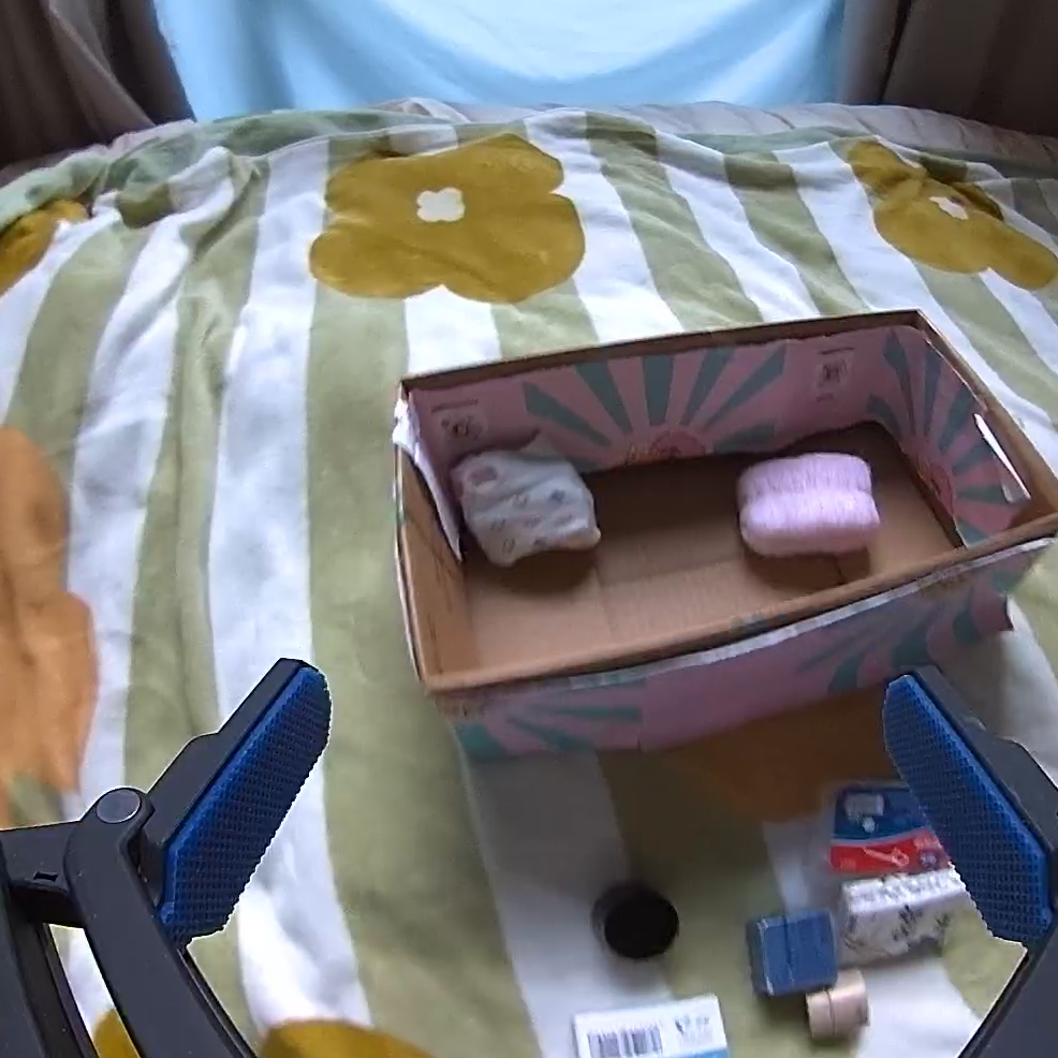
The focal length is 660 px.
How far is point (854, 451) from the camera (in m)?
0.426
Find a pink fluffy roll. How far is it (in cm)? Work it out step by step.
Position in the image: (808, 490)
Edges: (805, 454), (810, 555)
Apparent span = sqrt((810 - 805)^2 + (555 - 454)^2) = 101 px
Real span: about 5.9 cm
Distance = focal length * real span / apparent span = 660 * 5.9 / 101 = 38.6 cm
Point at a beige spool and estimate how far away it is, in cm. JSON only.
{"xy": [837, 1013], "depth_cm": 23.1}
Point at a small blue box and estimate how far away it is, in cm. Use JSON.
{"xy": [789, 952], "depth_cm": 24.7}
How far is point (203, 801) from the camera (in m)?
0.068
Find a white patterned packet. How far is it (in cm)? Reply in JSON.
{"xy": [888, 914], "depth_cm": 25.5}
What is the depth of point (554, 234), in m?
0.555
